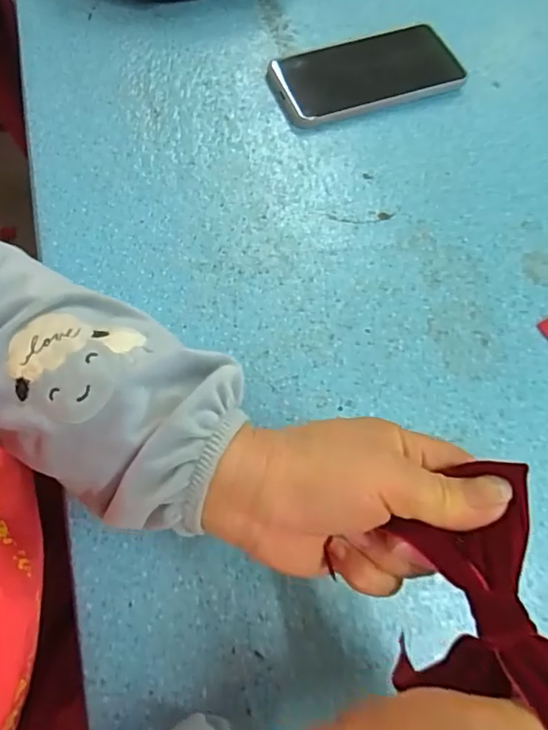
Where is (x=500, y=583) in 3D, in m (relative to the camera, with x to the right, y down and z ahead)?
(0.084, 0.080, 0.265)

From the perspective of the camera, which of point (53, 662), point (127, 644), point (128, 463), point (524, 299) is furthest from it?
point (524, 299)

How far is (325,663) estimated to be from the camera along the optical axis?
353 mm

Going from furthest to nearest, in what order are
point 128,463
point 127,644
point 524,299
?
point 524,299 > point 127,644 > point 128,463

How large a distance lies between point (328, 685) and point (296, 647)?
0.022 meters

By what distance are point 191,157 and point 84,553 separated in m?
0.295

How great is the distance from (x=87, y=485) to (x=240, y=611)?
0.124 meters

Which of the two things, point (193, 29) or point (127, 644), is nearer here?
point (127, 644)

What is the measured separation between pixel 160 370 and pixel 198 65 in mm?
329

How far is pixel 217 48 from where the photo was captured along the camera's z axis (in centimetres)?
46.4

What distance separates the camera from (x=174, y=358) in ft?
0.917

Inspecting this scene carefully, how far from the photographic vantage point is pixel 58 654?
1.321 feet

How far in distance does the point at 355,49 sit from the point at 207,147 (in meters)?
0.173

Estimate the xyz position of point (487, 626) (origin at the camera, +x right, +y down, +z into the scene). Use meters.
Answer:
(0.077, 0.095, 0.261)

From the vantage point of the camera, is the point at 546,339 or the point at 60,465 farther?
the point at 546,339

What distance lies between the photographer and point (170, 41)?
1.507 feet

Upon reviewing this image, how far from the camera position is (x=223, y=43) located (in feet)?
1.534

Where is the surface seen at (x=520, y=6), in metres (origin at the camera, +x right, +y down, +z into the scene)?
(0.239, -0.354, 0.536)

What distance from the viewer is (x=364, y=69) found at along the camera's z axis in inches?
18.50

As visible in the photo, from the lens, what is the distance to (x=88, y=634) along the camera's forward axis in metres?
0.329

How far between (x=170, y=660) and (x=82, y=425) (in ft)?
0.484

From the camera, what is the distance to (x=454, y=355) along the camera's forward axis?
42.0 centimetres
